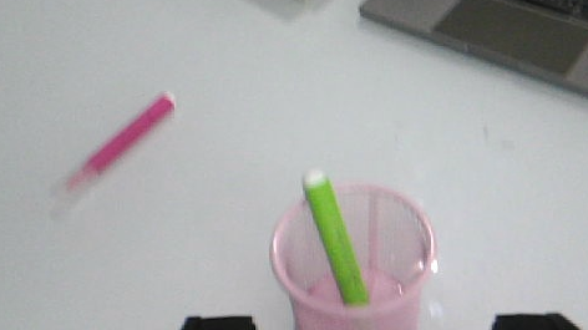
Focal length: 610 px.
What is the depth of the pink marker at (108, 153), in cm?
49.8
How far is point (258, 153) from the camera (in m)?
0.507
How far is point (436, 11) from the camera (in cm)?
60.9
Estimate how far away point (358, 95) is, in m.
0.548
